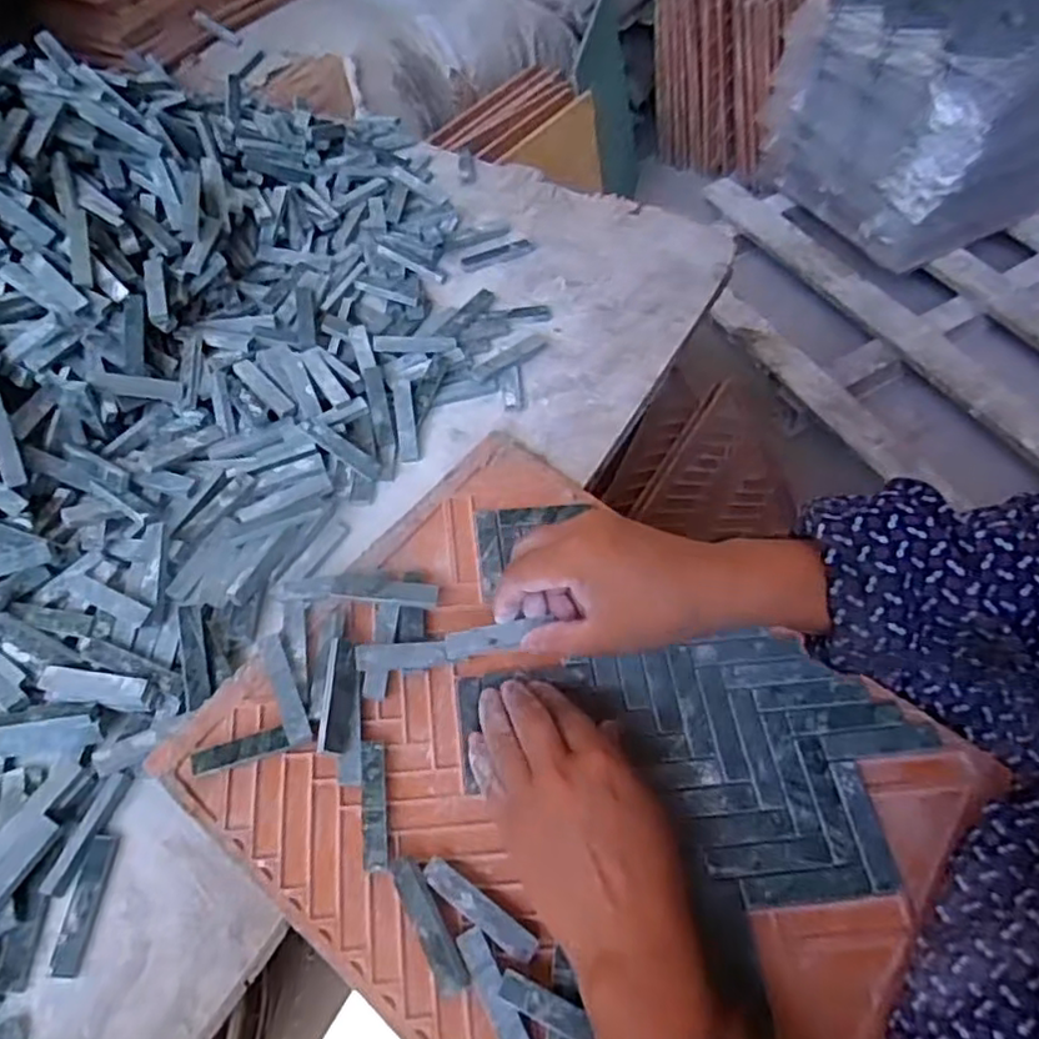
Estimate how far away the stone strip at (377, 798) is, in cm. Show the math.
Edges: (371, 741), (378, 870)
Actual span: about 6.9 cm
Span in the image = sqrt((378 - 371)^2 + (870 - 741)^2) = 129 px
Focal length: about 770 px
Distance = focal length * actual span / span in the image = 770 * 6.9 / 129 = 41.2 cm
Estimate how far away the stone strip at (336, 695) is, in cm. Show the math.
Edges: (347, 638), (333, 754)
Actual span: about 6.6 cm
Span in the image = sqrt((347 - 333)^2 + (754 - 638)^2) = 117 px
Distance = focal length * actual span / span in the image = 770 * 6.6 / 117 = 43.4 cm
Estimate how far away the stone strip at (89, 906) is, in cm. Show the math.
Edges: (106, 832), (60, 979)
Actual span: about 7.8 cm
Span in the image = sqrt((106 - 60)^2 + (979 - 832)^2) = 154 px
Distance = focal length * actual span / span in the image = 770 * 7.8 / 154 = 39.0 cm
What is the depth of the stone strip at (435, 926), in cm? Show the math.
Edges: (400, 858), (461, 992)
Actual span: about 7.2 cm
Span in the image = sqrt((461 - 400)^2 + (992 - 858)^2) = 147 px
Distance = focal length * actual span / span in the image = 770 * 7.2 / 147 = 37.7 cm
